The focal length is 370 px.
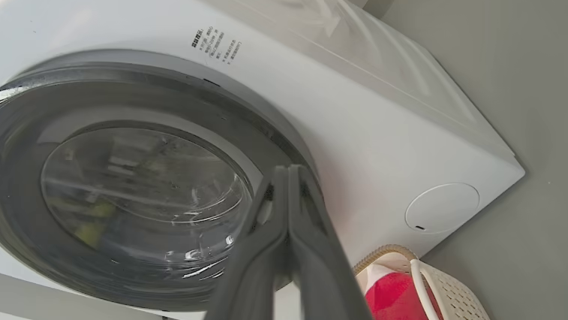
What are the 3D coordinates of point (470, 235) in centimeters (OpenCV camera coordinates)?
(26.9, 10.7, 55.2)

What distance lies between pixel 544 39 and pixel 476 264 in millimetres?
349

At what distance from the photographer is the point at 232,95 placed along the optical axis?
347 mm

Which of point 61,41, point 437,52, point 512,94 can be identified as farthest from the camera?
point 437,52

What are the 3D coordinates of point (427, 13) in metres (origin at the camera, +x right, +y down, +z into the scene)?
(0.328, -0.337, 0.817)

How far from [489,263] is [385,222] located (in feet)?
0.49

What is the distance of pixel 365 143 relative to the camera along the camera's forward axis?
1.400 ft

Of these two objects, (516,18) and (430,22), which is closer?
(516,18)

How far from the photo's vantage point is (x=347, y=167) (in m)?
0.45

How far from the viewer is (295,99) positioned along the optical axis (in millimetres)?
385

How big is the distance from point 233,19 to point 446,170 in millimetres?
315

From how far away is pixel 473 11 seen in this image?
69.6 cm

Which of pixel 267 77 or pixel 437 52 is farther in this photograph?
pixel 437 52

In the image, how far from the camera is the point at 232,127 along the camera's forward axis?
0.36 m

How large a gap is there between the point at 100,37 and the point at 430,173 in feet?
1.32

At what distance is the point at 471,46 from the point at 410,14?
0.26 meters

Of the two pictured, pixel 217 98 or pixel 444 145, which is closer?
pixel 217 98

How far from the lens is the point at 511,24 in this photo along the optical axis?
23.90 inches

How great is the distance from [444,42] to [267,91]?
527 millimetres

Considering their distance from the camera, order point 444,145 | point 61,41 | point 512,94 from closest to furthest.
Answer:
point 61,41 → point 444,145 → point 512,94

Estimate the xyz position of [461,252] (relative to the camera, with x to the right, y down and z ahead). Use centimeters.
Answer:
(25.6, 13.2, 55.5)

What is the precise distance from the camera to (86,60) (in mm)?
328

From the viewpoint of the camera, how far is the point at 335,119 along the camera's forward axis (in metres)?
0.41
